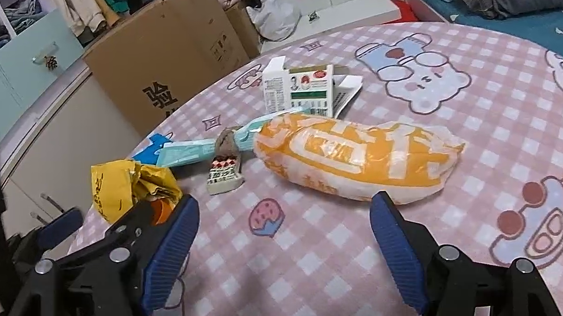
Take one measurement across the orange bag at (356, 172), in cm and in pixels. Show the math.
True size ≈ 4.4 cm
Edge pixels: (354, 200), (361, 123)
Size in pixels = √((361 − 354)² + (200 − 123)²) = 77 px
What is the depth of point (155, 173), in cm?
21.0
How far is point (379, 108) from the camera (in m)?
0.223
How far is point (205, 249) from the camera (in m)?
0.185
